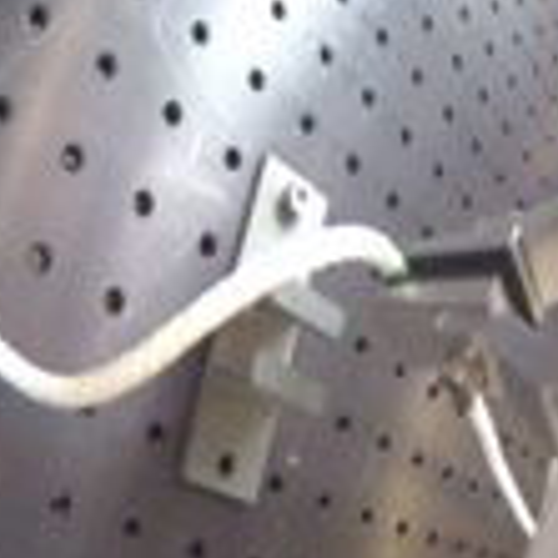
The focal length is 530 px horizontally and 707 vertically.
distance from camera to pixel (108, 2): 15 cm
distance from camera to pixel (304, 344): 19 cm
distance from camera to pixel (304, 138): 19 cm
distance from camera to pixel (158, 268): 16 cm
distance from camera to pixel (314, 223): 19 cm
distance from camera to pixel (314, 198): 19 cm
